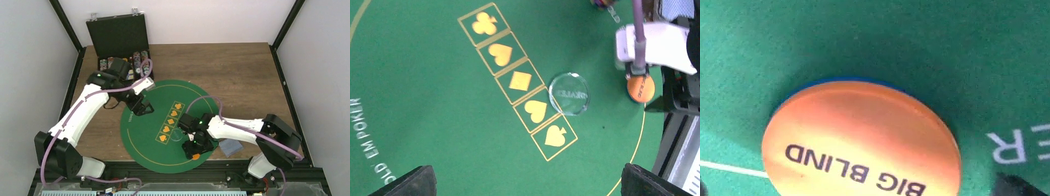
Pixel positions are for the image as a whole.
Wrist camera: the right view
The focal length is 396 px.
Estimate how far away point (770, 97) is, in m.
0.10
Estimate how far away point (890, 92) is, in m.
0.09
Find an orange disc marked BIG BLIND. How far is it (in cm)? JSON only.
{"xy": [861, 158], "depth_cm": 9.3}
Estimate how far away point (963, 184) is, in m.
0.10
